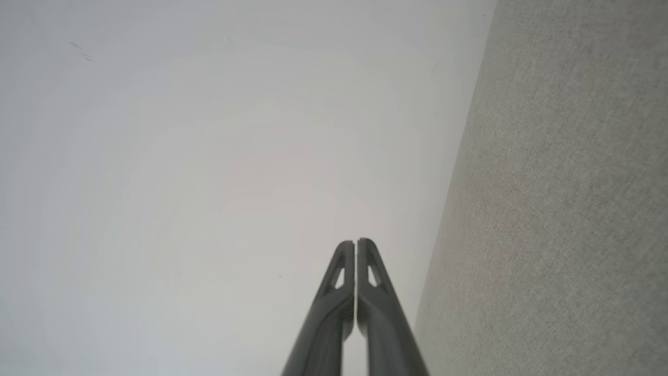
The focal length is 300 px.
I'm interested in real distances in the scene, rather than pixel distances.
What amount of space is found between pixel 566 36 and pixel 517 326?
0.207 m

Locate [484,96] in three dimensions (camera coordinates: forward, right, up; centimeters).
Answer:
(30.2, 15.6, 9.5)

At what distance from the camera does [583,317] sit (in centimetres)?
15.7

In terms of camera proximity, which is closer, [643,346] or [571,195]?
[643,346]

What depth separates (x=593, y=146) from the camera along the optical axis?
6.17 inches

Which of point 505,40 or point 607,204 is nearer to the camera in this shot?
point 607,204

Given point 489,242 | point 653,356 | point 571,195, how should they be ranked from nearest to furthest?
point 653,356 < point 571,195 < point 489,242

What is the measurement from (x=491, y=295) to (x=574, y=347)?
0.314ft

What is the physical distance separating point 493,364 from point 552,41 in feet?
0.857

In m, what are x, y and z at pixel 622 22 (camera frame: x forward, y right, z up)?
(0.141, 0.148, 0.086)

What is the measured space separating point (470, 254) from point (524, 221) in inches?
3.92

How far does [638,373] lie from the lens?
0.124 metres

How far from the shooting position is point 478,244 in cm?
29.1

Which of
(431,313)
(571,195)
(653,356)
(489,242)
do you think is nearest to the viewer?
(653,356)

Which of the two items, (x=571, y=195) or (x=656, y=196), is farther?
(x=571, y=195)

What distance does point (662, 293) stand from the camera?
11.6 cm

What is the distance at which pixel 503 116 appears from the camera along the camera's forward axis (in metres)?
0.257

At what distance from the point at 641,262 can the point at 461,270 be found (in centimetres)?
21.3

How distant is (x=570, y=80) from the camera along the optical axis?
17.7 cm

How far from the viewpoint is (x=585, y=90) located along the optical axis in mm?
165

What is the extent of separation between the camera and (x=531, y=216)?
0.208m

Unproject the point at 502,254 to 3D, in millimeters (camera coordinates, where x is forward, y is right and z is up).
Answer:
(242, 142, -57)

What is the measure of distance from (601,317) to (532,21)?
0.216 meters
